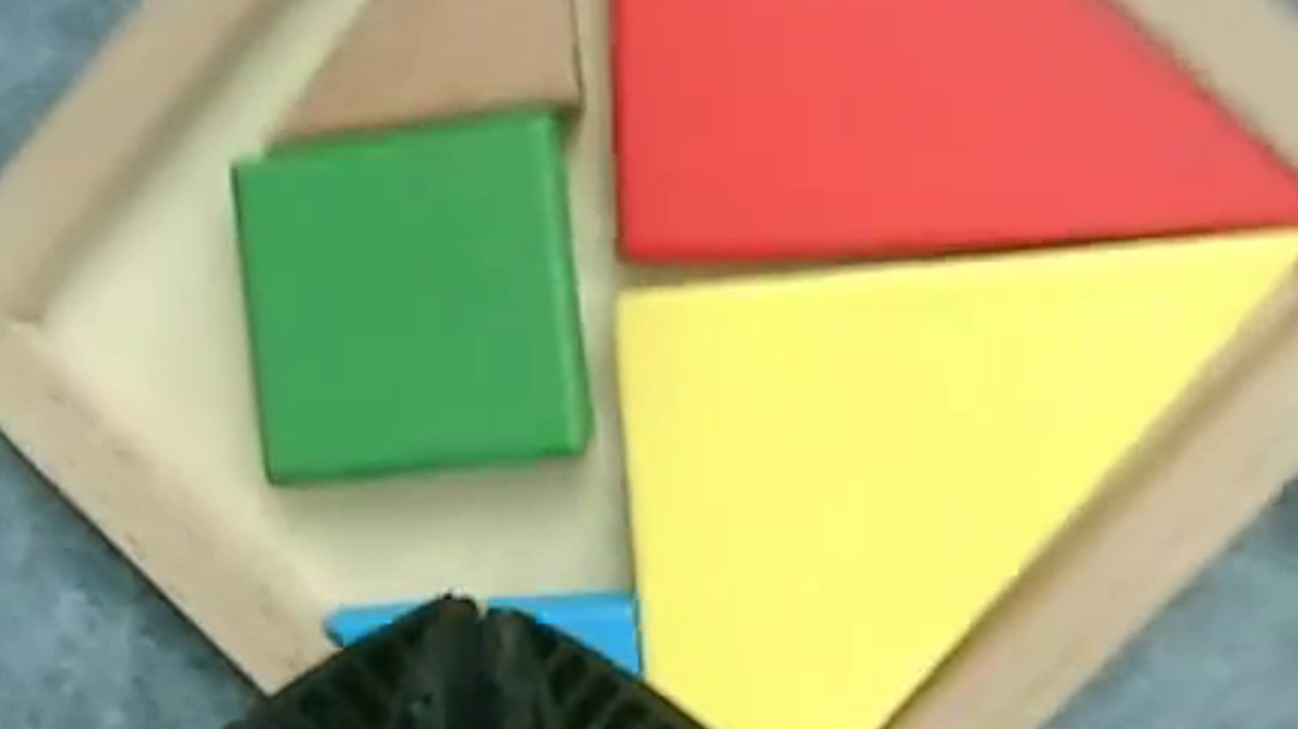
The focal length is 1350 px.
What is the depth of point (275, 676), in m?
0.146
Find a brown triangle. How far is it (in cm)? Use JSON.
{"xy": [465, 28], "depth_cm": 14.3}
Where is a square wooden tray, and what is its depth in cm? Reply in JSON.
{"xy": [76, 305], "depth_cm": 15.3}
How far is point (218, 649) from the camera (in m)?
0.156
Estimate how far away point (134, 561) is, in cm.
15.7
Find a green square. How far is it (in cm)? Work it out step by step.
Position in the image: (405, 254)
Opposite edges: (394, 131), (431, 466)
Apparent size = sqrt((431 - 394)**2 + (466 - 131)**2) = 337 px
Physical size ~ 3.5 cm
Depth = focal length * physical size / apparent size = 1350 * 3.5 / 337 = 14.0 cm
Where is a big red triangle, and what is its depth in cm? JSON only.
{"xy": [859, 67], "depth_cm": 13.3}
